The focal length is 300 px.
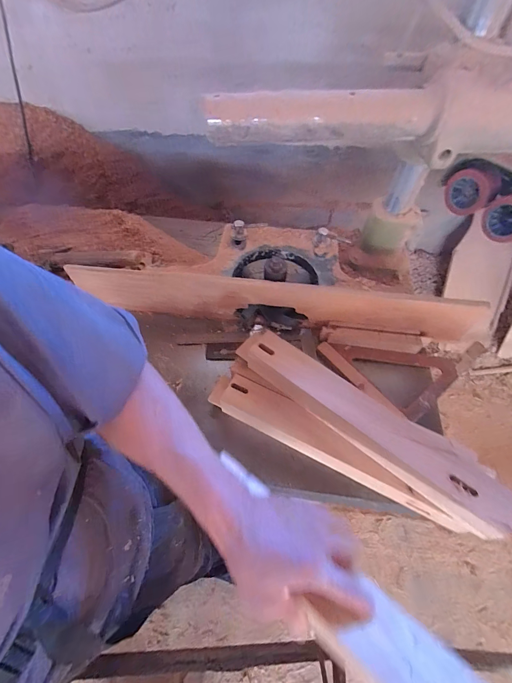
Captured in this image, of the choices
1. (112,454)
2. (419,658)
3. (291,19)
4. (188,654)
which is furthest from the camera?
(291,19)

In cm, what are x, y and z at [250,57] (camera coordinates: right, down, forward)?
(-2.1, -103.8, 111.3)

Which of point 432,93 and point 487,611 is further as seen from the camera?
point 487,611

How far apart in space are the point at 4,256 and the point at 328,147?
140.7 centimetres

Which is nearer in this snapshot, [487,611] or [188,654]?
[188,654]

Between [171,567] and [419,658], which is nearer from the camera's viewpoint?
[419,658]

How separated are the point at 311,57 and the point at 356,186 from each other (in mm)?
510

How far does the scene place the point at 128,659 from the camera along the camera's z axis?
0.60 metres

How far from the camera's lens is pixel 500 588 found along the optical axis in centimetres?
107.5

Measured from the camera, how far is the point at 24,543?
0.20 m

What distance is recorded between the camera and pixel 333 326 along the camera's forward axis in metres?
0.66

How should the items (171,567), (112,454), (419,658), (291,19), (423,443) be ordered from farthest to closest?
(291,19) > (171,567) > (423,443) > (112,454) > (419,658)

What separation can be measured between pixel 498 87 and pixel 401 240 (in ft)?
1.08

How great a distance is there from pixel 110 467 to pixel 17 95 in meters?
1.81

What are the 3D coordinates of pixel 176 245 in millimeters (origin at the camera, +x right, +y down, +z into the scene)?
(-222, -268, 855)

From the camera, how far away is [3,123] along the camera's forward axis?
1.32 metres

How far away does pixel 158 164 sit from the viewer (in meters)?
1.45

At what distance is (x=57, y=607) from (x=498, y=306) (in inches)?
73.67

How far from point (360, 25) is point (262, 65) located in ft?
1.15

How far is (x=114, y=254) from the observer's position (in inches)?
27.58

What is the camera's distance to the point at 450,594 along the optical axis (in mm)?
1079

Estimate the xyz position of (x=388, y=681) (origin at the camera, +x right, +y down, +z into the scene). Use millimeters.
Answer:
(114, 292, 262)

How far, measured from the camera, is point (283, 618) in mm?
1034
